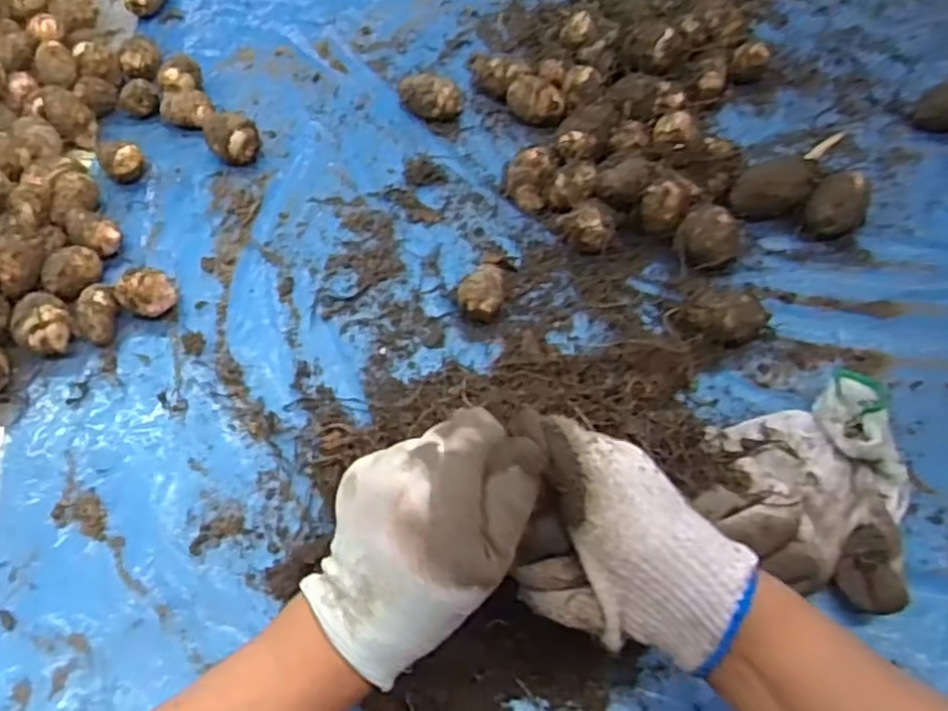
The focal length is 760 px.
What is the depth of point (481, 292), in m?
0.53
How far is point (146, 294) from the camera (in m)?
0.54
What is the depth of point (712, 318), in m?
0.49
